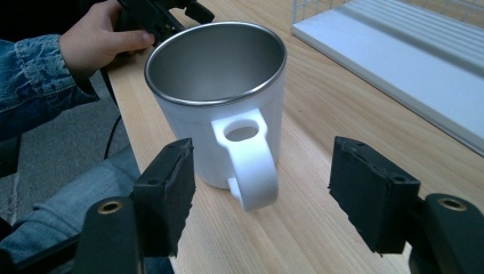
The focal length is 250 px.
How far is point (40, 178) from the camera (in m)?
1.012
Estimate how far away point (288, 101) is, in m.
0.264
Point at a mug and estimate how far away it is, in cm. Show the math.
Location: (216, 66)
Opposite edges: (207, 183), (217, 22)
Span in the image = √((217 − 207)² + (183 − 22)²) = 161 px
Physical span ≈ 11.8 cm
Depth = focal length × physical span / span in the image = 250 × 11.8 / 161 = 18.3 cm
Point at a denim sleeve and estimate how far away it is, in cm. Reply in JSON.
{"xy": [41, 91], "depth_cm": 28.6}
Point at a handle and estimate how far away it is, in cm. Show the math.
Location: (239, 129)
Opposite edges: (236, 115), (261, 207)
Span in the image = √((261 − 236)² + (207 − 115)²) = 95 px
Physical span ≈ 5.1 cm
Depth = focal length × physical span / span in the image = 250 × 5.1 / 95 = 13.4 cm
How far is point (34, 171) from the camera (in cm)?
103.7
